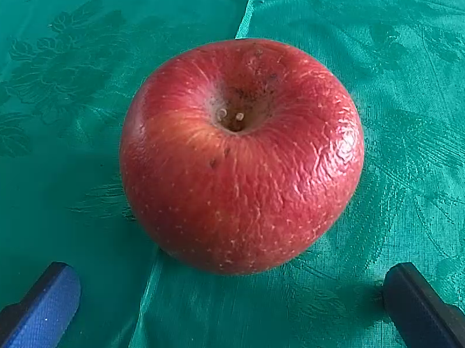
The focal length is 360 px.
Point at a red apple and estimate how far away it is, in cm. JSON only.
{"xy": [242, 137], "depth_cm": 8.0}
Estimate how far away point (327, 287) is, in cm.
11.0
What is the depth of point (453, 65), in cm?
18.3
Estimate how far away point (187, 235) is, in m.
0.080
